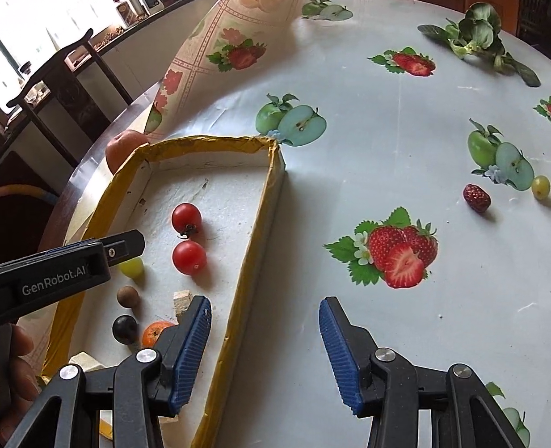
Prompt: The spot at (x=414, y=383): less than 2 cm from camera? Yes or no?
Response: No.

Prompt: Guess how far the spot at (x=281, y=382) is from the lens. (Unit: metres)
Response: Close to 0.174 m.

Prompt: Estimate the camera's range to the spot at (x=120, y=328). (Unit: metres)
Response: Looks like 0.203 m.

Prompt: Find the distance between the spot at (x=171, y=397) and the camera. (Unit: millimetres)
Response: About 63 mm.

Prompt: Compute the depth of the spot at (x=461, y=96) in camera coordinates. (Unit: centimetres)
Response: Around 25.5 cm.

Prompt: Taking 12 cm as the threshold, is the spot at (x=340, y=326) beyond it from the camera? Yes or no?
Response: No.

